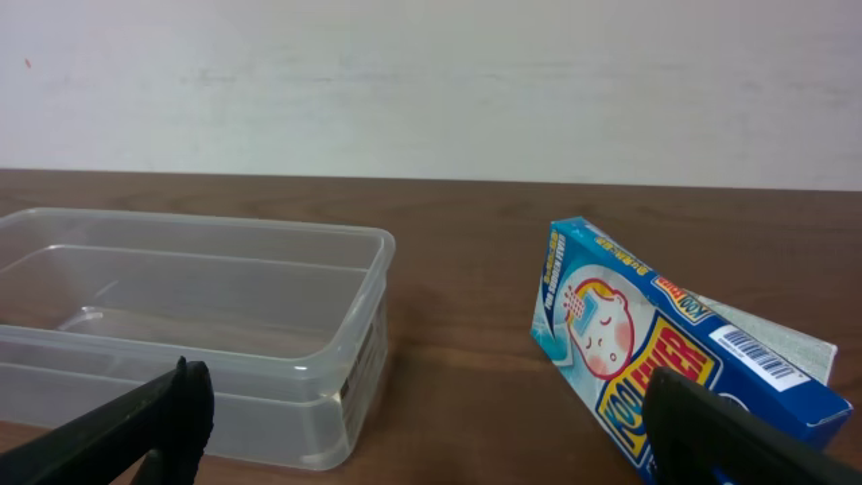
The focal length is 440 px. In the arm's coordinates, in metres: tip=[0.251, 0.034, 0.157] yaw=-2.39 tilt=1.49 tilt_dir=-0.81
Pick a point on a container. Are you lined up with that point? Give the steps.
Container: pixel (136, 288)
Going straight down, the gripper lands: below the image
Gap right in the image ≈ -0.257 m
Gap up in the image ≈ 0.230 m
Image right, in the arm's axes = (cos(yaw), sin(yaw)) = (cos(-2.39), sin(-2.39)) = (-0.731, -0.683)
Image up, in the arm's axes = (-sin(yaw), cos(yaw)) = (0.683, -0.731)
Move = gap right * image right + gap up * image up = -0.257 * (-0.731, -0.683) + 0.230 * (0.683, -0.731) = (0.345, 0.007) m
Target = tip + move = (0.251, 0.034) + (0.345, 0.007) = (0.596, 0.041) m
Distance to move = sqrt(0.345^2 + 0.007^2) = 0.345 m
Lined up (within 0.02 m)? 0.345 >= 0.02, so no
